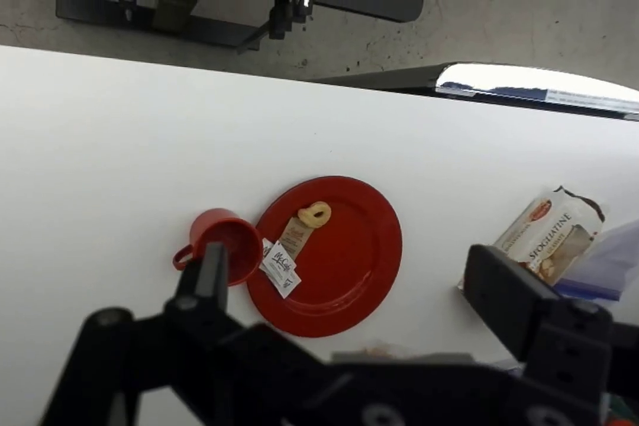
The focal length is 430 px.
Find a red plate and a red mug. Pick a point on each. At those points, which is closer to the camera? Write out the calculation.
Red plate: at (349, 256), depth: about 68.8 cm
Red mug: at (242, 235), depth: about 58.6 cm
Comparison: 58.6 < 68.8
Closer: red mug
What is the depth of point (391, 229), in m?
0.689
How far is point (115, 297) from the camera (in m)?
0.604
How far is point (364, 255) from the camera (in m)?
0.695
